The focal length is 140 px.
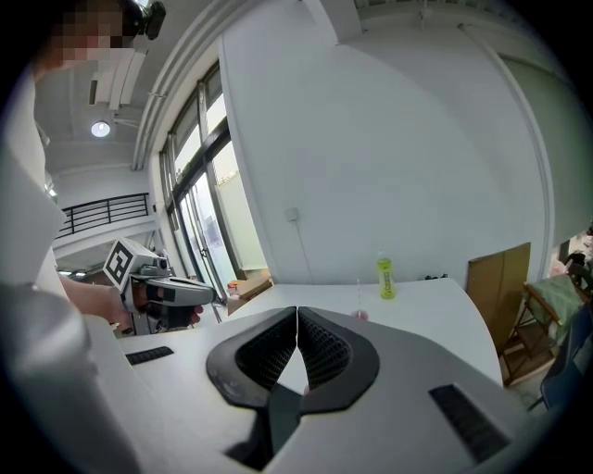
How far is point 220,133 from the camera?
135.5 centimetres

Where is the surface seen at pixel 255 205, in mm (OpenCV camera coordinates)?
(-327, -251, 1032)

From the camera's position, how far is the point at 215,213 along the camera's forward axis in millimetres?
1659

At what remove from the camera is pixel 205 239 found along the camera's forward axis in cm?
205.7

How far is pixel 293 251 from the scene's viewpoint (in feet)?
3.224

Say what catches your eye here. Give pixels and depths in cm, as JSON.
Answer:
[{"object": "straw", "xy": [359, 293], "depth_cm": 63.7}]

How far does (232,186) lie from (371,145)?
4.896 ft

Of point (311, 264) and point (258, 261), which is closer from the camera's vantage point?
point (311, 264)

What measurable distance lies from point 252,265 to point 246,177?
1051 millimetres

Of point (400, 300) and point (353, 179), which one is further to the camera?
point (353, 179)

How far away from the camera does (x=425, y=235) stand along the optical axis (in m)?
0.593

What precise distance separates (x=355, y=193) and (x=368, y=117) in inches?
17.58

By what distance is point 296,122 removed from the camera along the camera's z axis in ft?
2.498

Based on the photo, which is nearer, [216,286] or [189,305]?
[189,305]

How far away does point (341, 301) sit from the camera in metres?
0.624

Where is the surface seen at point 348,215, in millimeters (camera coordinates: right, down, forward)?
(287, -129, 765)

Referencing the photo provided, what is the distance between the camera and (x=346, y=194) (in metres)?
0.747

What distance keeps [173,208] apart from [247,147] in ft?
9.556
